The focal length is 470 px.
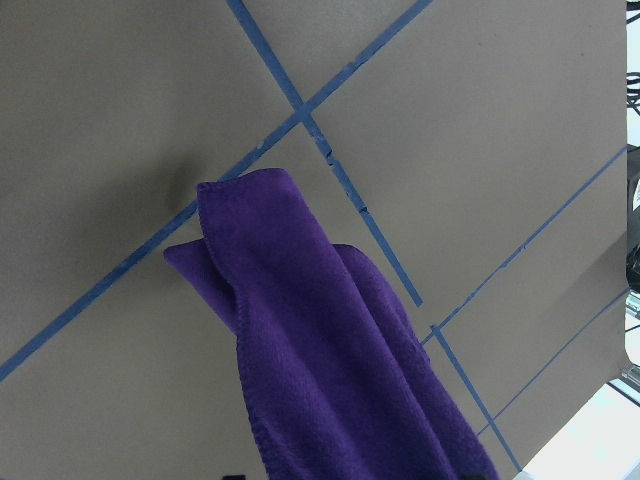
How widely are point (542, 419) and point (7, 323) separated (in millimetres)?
1130

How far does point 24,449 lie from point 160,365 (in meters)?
0.12

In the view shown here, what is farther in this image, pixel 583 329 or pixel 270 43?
pixel 583 329

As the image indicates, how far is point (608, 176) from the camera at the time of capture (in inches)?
27.97

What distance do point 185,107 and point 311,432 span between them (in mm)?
235

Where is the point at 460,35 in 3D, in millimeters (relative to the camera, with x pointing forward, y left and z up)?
(430, -130, 192)

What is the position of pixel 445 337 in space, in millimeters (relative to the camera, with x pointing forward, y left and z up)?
(674, -181, -137)

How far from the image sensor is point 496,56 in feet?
1.53

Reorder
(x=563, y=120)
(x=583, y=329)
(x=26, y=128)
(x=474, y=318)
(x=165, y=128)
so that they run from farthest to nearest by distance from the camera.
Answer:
(x=583, y=329), (x=474, y=318), (x=563, y=120), (x=165, y=128), (x=26, y=128)

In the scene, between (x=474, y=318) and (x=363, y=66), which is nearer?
(x=363, y=66)

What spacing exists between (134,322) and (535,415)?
3.227ft

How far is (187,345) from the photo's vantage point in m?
0.43

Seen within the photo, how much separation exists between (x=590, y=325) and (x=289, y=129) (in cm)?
88.2

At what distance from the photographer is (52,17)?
0.27 meters

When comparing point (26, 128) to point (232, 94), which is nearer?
point (26, 128)

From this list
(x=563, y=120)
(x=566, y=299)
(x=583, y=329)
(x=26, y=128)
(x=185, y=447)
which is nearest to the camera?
(x=26, y=128)

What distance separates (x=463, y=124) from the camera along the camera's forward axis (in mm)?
487

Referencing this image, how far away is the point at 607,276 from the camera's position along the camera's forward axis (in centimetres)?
89.8

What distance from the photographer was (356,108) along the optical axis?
406 mm

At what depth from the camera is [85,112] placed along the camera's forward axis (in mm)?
297

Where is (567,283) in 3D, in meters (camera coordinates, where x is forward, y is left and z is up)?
(0.813, -0.432, -0.071)

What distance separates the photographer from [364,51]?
38.5 centimetres

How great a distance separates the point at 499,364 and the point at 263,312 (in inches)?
27.84
